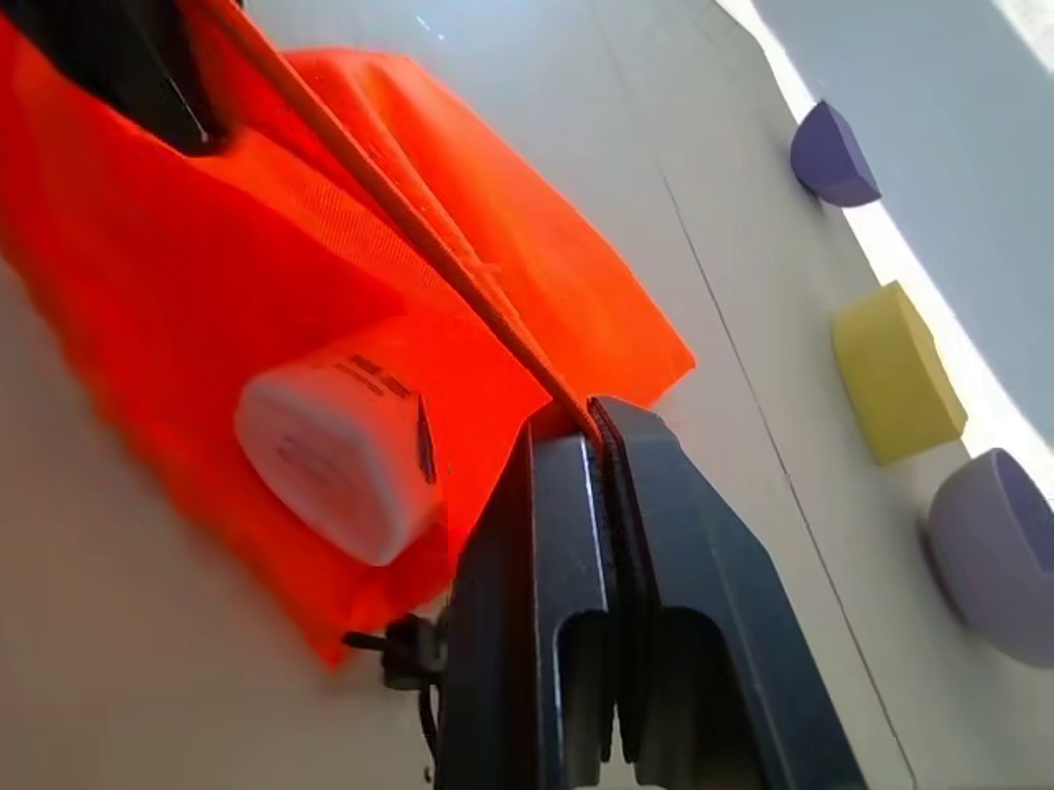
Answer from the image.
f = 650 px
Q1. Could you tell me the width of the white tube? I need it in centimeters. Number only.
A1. 4.1

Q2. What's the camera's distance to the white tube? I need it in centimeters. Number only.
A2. 11.9

